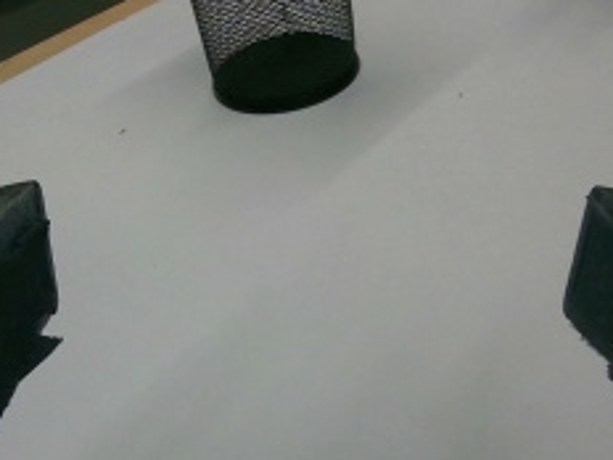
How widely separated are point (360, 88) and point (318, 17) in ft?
0.152

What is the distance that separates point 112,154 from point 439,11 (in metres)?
0.218

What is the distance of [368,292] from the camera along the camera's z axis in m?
0.198

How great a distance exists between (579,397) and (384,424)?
53 millimetres

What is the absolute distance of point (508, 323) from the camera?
18.0 cm

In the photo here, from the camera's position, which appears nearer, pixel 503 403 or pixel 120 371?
pixel 503 403

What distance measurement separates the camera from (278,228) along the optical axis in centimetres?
23.0

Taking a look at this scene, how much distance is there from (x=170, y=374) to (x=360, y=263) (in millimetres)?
77

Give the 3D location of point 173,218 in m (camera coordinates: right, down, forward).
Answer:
(-0.058, -0.005, 0.245)

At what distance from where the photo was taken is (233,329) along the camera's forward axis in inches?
7.62

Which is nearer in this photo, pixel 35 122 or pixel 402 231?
pixel 402 231

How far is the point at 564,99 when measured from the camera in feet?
0.884

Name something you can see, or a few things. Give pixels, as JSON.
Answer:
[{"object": "mesh cup", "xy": [278, 6]}]

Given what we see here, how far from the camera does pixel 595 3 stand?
0.336 metres

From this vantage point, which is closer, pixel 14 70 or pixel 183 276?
pixel 183 276

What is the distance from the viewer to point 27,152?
0.310 m

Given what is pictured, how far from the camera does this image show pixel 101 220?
0.825ft

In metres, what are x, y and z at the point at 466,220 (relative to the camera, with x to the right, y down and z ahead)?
(0.059, -0.003, 0.218)
